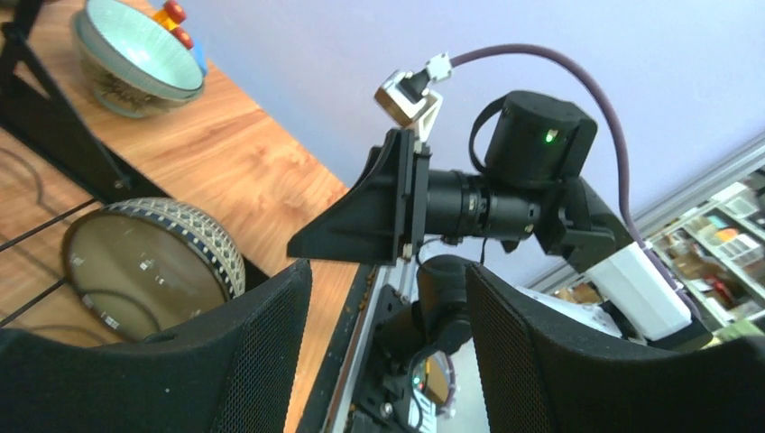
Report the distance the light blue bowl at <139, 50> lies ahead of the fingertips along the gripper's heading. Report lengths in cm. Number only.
31.3
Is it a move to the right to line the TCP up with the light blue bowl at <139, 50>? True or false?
False.
